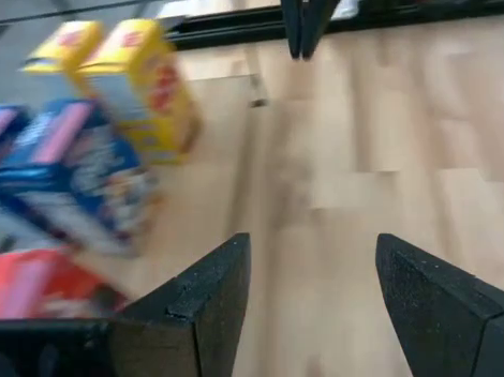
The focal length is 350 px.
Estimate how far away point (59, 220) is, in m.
0.260
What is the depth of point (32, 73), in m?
0.292
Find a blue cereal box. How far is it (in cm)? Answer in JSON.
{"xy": [71, 168], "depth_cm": 23.3}
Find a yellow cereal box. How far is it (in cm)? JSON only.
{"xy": [55, 61], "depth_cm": 28.8}
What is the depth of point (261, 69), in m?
0.520
